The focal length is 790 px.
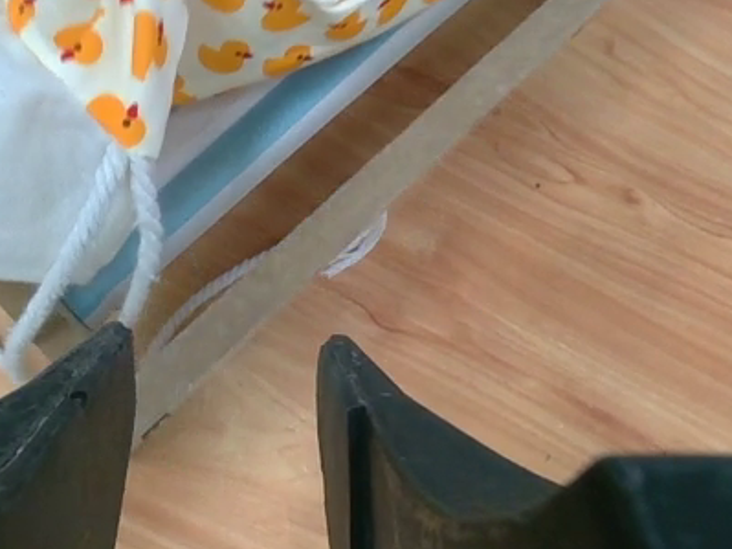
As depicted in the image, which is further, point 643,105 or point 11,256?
point 643,105

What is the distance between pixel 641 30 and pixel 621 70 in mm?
29

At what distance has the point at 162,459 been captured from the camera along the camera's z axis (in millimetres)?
341

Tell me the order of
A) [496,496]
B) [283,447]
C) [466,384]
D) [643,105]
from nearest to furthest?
[496,496]
[283,447]
[466,384]
[643,105]

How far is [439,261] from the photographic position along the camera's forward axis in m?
0.391

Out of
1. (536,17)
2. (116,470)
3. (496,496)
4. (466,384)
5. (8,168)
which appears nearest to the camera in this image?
(496,496)

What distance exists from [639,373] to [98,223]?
0.968 ft

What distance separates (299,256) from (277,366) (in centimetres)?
15.2

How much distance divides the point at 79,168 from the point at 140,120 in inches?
1.16

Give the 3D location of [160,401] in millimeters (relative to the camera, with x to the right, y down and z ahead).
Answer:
(-54, 33, 202)

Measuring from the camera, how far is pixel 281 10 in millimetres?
235

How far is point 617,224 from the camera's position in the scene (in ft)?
1.374

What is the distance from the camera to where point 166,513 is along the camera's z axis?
33.7cm

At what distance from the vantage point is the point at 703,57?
452mm

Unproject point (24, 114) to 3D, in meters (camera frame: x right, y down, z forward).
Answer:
(-0.085, -0.040, 0.186)

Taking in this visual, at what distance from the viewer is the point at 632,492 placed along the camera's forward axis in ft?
0.118

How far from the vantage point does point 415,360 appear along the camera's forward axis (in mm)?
378

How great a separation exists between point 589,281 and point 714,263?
0.229ft

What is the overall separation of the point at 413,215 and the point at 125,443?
27.4 centimetres

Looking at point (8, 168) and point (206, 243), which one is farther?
point (206, 243)

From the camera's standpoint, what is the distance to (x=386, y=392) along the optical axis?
10.9 cm

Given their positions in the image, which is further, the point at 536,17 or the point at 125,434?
the point at 536,17

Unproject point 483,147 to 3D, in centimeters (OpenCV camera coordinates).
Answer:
(5.8, -6.4, 41.0)
